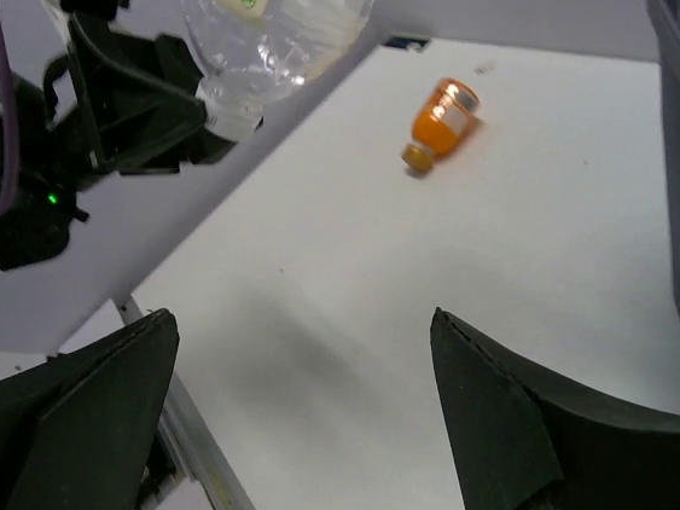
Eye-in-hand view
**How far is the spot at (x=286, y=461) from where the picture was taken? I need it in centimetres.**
Approx. 49.9 cm.

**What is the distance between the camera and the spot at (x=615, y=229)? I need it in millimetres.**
Approx. 487 mm.

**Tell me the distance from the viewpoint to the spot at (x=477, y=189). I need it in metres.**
Approx. 0.602 m.

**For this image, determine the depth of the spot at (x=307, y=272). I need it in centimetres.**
Approx. 65.6 cm.

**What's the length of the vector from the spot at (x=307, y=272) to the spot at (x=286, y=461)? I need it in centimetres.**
Approx. 25.2 cm.

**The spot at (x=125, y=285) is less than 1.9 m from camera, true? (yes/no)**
Yes.

